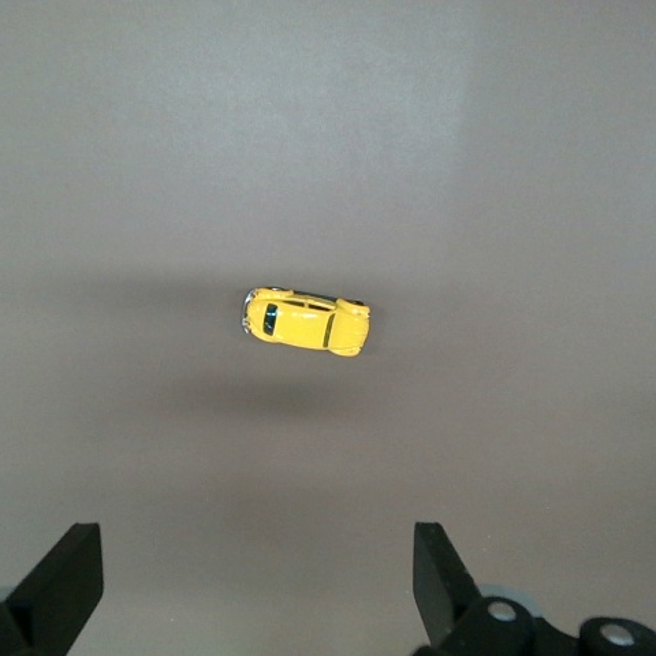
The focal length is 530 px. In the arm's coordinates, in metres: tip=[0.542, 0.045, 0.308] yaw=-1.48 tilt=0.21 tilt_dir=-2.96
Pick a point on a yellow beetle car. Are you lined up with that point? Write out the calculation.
Yellow beetle car: at (305, 320)
Going straight down, the gripper lands at: (272, 306)
Error right in the image ≈ 0.026 m
Error up in the image ≈ -0.010 m
Image right, in the arm's axes = (cos(yaw), sin(yaw)) = (cos(-1.48), sin(-1.48)) = (0.091, -0.996)
Image up, in the arm's axes = (-sin(yaw), cos(yaw)) = (0.996, 0.091)
Move = error right × image right + error up × image up = 0.026 × (0.091, -0.996) + (-0.010) × (0.996, 0.091) = (-0.008, -0.027) m
Target = tip + move = (0.542, 0.045) + (-0.008, -0.027) = (0.534, 0.018) m
Length of the move = √((-0.008)² + (-0.027)²) = 0.028 m
Lined up (within 0.02 m)? 0.028 ≥ 0.02, so no
